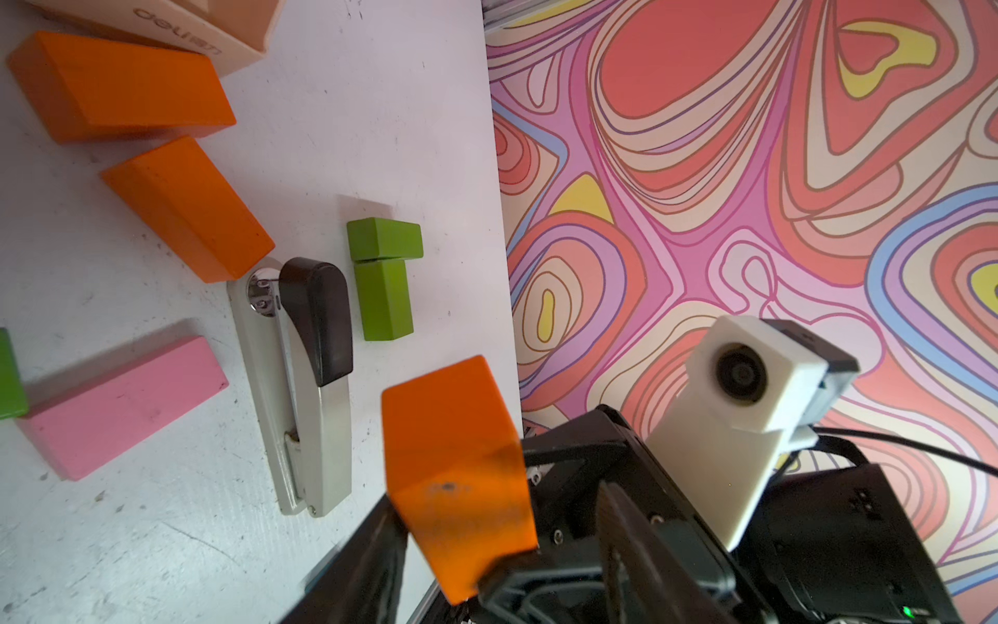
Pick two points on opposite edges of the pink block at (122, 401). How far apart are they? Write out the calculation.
Real size ≈ 2.9 cm
Opposite edges: (109, 375), (142, 440)
Apparent size = √((142 − 109)² + (440 − 375)²) = 73 px
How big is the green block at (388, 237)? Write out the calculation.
Real size ≈ 6.3 cm
Opposite edges: (348, 240), (421, 236)
Apparent size = √((421 − 348)² + (240 − 236)²) = 73 px
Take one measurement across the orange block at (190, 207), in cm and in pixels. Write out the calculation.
Real size ≈ 3.9 cm
Opposite edges: (159, 235), (224, 178)
Apparent size = √((224 − 159)² + (235 − 178)²) = 86 px
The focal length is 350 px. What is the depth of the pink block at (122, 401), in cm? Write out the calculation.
Depth = focal length × real size ÷ apparent size = 350 × 2.9 ÷ 73 = 13.9 cm
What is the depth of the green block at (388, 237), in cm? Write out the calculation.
Depth = focal length × real size ÷ apparent size = 350 × 6.3 ÷ 73 = 30.2 cm
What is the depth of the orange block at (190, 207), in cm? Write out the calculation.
Depth = focal length × real size ÷ apparent size = 350 × 3.9 ÷ 86 = 15.9 cm
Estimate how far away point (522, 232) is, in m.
0.65
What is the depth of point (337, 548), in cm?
25.4
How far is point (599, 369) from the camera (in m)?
0.63
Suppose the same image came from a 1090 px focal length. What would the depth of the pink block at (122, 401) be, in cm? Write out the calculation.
Depth = focal length × real size ÷ apparent size = 1090 × 2.9 ÷ 73 = 43.3 cm
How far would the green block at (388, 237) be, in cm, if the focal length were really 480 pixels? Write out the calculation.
Depth = focal length × real size ÷ apparent size = 480 × 6.3 ÷ 73 = 41.4 cm
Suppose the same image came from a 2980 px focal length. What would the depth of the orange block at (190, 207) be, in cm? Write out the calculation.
Depth = focal length × real size ÷ apparent size = 2980 × 3.9 ÷ 86 = 135.1 cm
